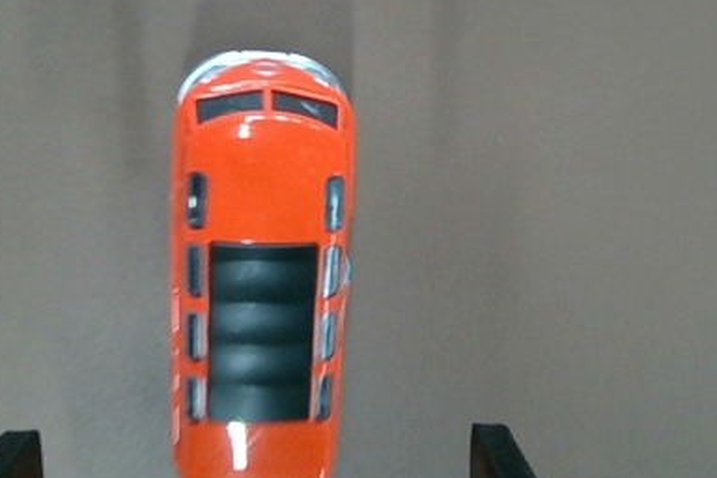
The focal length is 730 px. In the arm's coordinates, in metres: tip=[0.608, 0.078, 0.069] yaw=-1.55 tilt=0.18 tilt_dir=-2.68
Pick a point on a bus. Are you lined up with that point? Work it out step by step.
Bus: pixel (260, 312)
Spot straight below the gripper: (259, 384)
Gap right in the picture ~ 0.001 m
Gap up in the picture ~ 0.020 m
Picture right, in the arm's axes = (cos(yaw), sin(yaw)) = (cos(-1.55), sin(-1.55)) = (0.021, -1.000)
Picture up, in the arm's axes = (-sin(yaw), cos(yaw)) = (1.000, 0.021)
Move = gap right * picture right + gap up * picture up = 0.001 * (0.021, -1.000) + 0.020 * (1.000, 0.021) = (0.020, -0.001) m
Target = tip + move = (0.608, 0.078) + (0.020, -0.001) = (0.628, 0.077) m
Length of the move = sqrt(0.020**2 + (-0.001)**2) = 0.02002 m
Lined up (within 0.02 m)? 0.02002 >= 0.02, so no
